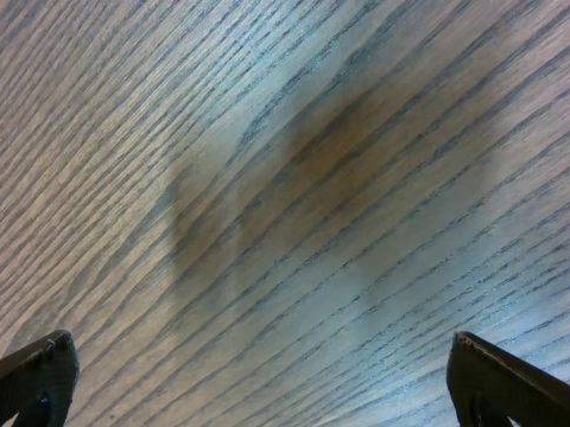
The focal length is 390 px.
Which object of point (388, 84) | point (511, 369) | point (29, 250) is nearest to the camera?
point (511, 369)

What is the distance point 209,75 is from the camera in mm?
134

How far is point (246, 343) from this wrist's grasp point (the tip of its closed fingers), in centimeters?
7.3

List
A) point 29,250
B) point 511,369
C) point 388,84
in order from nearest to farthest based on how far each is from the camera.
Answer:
point 511,369 → point 388,84 → point 29,250

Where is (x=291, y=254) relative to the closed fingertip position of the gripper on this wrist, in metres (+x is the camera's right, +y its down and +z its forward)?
(0.009, -0.019, 0.055)

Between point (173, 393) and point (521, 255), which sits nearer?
point (521, 255)

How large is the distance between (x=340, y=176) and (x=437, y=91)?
4.1cm

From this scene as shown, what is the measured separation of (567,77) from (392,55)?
52 millimetres

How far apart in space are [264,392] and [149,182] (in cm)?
10.4

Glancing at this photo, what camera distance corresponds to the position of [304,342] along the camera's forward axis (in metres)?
0.160

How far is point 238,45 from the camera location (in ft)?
0.427

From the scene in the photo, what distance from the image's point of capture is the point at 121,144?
14.6 cm

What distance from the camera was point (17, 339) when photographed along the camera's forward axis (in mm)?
182

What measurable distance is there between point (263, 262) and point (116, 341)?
0.271ft

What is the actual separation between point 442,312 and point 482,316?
14mm

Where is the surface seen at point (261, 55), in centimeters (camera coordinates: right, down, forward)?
(-0.8, -5.4, 13.0)

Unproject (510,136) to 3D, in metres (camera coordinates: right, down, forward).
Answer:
(0.072, -0.025, 0.128)

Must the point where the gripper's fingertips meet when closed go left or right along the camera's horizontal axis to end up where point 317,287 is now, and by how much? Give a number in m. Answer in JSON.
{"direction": "right", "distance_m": 0.019}

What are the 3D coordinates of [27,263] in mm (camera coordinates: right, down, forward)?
(-118, 23, 168)

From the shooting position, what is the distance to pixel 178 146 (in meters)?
0.143

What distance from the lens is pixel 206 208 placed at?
0.149 metres

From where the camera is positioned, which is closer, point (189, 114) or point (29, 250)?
point (189, 114)

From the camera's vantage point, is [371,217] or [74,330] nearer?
[371,217]

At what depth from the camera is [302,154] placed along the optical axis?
0.453ft

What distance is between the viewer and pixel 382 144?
13.4 centimetres

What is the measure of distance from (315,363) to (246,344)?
0.030 m

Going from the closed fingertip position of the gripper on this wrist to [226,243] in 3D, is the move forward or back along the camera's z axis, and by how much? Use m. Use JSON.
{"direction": "forward", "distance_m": 0.057}
